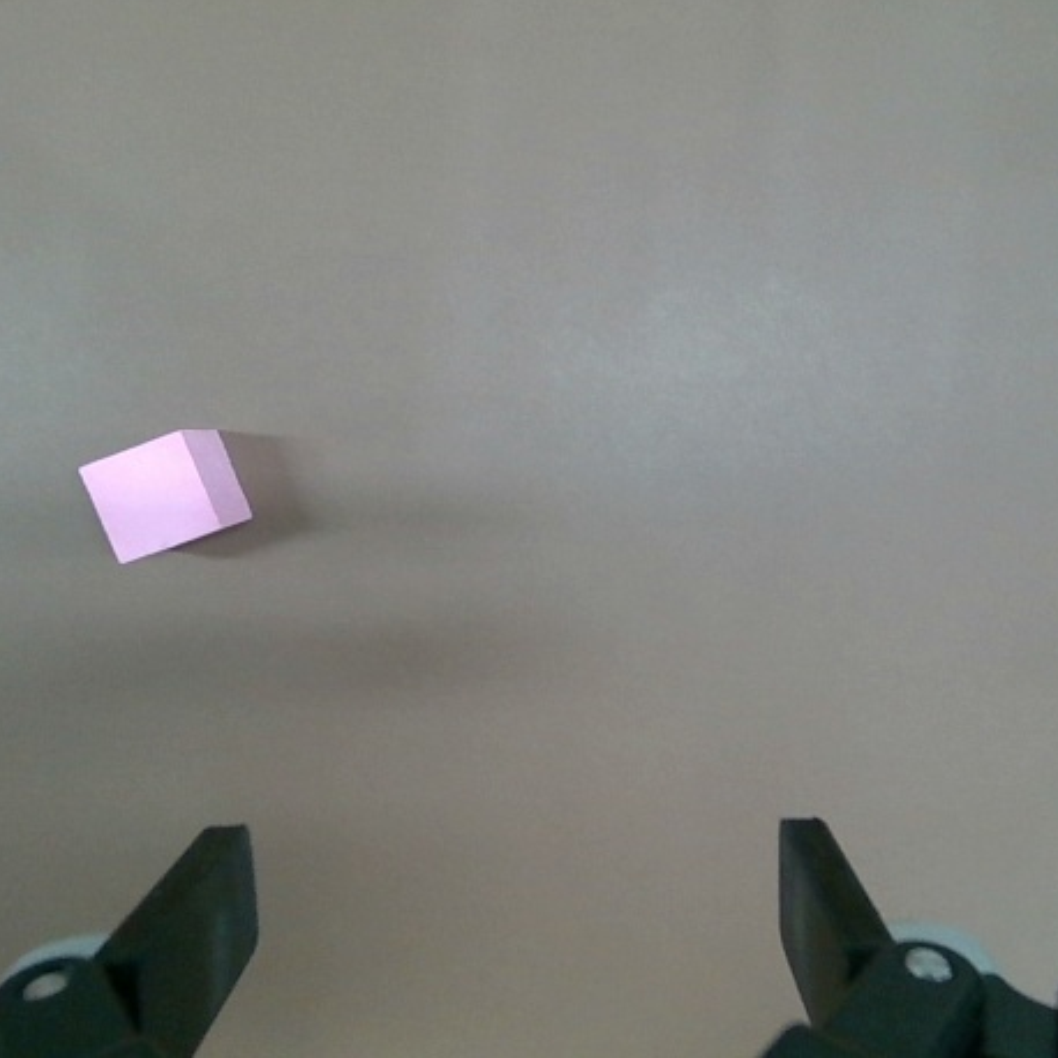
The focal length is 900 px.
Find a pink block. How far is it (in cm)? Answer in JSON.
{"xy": [169, 490], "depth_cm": 49.6}
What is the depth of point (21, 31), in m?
0.53
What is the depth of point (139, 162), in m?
0.54
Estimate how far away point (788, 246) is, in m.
0.55
